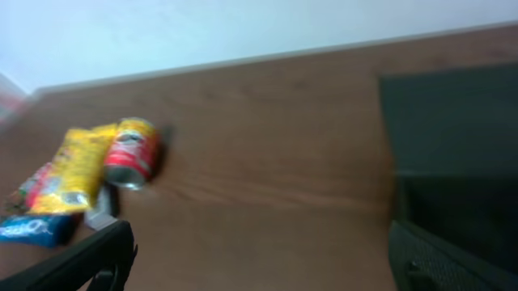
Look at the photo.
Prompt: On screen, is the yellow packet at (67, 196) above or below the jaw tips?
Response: The yellow packet at (67, 196) appears above the jaw tips in the 2D image.

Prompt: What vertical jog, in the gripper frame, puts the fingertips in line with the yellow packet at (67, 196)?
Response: Move the gripper 6.8 inches down.

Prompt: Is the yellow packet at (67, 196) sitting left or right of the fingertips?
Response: It's left for the yellow packet at (67, 196).

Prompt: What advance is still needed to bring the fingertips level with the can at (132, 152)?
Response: Estimated 12.0 inches.

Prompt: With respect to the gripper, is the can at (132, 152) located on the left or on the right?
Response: Going by the photo, left.

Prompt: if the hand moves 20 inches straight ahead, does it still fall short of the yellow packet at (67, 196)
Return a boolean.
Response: False

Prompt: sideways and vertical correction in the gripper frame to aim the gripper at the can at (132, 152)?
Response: Move the gripper 7.9 inches left and 4.5 inches down.

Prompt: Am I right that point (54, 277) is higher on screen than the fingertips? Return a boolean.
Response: False.

